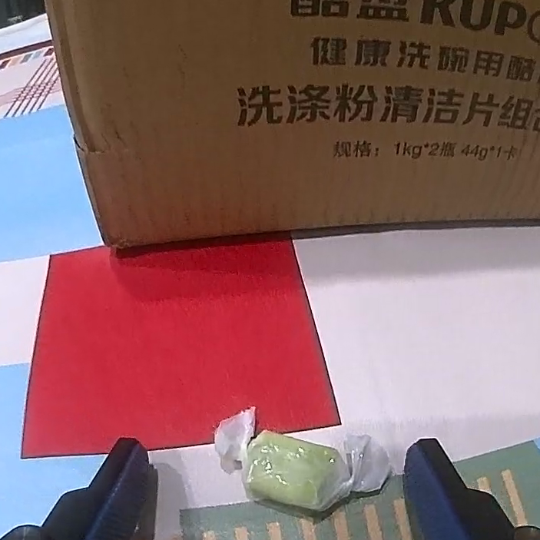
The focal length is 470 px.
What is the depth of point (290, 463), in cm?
11.7
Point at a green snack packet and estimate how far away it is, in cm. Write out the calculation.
Position in the image: (296, 472)
Edge pixels: (289, 505), (303, 440)
Size in the image = √((303 - 289)² + (505 - 440)²) = 66 px
Physical size ≈ 1.7 cm
Depth = focal length × physical size / size in the image = 470 × 1.7 / 66 = 12.1 cm
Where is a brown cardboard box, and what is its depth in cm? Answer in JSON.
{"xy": [313, 14], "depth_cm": 10.9}
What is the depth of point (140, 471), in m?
0.113
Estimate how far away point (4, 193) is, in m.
0.204
